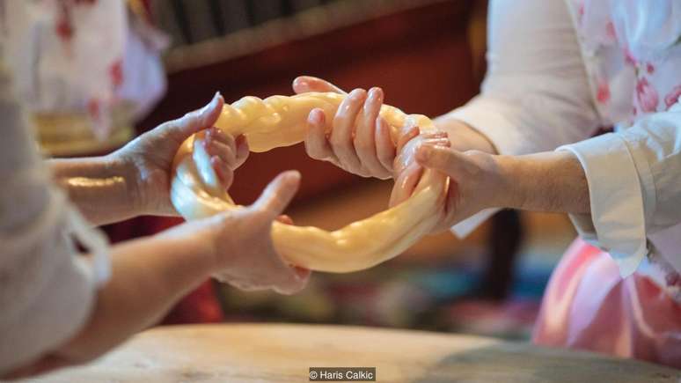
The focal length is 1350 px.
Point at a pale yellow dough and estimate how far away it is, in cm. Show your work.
Location: (308, 240)
Endpoints: (184, 143), (429, 230)
Span in pixels = sqrt((429 - 184)**2 + (230 - 143)**2) = 260 px
Actual span ~ 25.0 cm
Depth = focal length * actual span / span in pixels = 1350 * 25.0 / 260 = 129.8 cm
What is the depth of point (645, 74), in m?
1.544
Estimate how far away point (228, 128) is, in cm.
139.4
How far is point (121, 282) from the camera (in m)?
1.077
